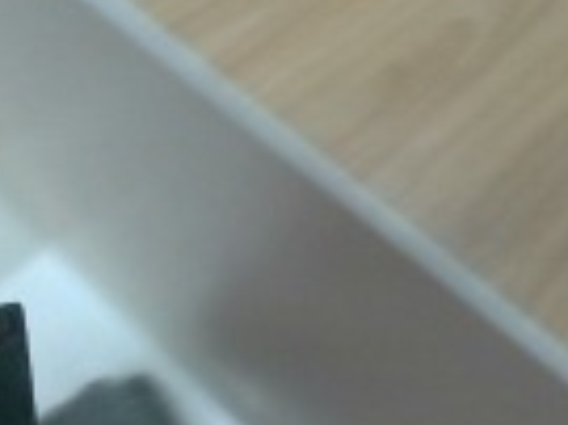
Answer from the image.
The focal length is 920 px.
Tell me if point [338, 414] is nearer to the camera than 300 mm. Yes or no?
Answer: Yes.
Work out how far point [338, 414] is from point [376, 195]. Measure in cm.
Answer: 13.3 cm.
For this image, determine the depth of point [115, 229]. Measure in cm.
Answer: 26.4 cm.
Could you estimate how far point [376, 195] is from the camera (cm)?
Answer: 34.3 cm.
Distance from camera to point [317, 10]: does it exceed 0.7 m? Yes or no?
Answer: No.
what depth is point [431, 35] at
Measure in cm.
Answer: 39.4 cm.
